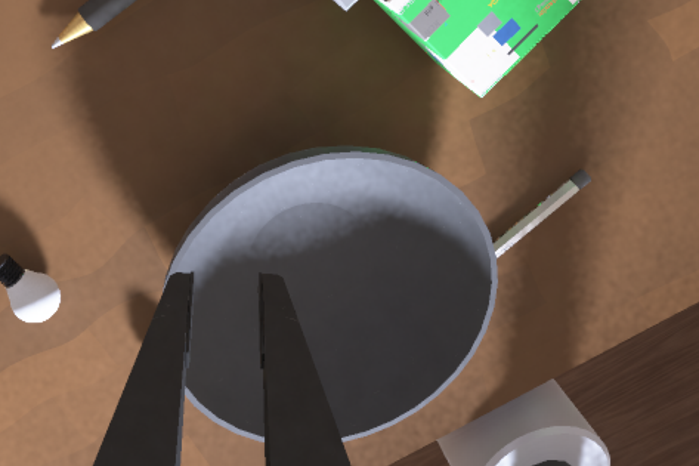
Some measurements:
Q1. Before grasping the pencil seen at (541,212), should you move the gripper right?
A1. Yes.

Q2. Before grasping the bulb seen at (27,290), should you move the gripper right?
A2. No.

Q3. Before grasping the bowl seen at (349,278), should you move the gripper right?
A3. Yes.

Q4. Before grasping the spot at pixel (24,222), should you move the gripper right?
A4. No.

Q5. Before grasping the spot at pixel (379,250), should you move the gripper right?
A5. Yes.

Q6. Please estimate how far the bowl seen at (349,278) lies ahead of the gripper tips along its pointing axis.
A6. 18.4 centimeters.

